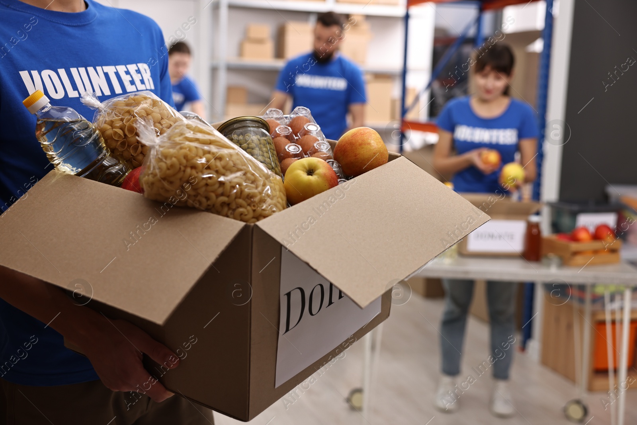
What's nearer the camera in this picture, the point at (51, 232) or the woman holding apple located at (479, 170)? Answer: The point at (51, 232) is closest.
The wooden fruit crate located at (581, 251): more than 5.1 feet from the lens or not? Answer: yes
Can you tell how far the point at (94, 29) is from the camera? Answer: 5.9 feet, roughly.
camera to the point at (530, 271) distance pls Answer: That's 9.6 feet.
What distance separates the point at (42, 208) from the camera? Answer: 5.2 feet from the camera.
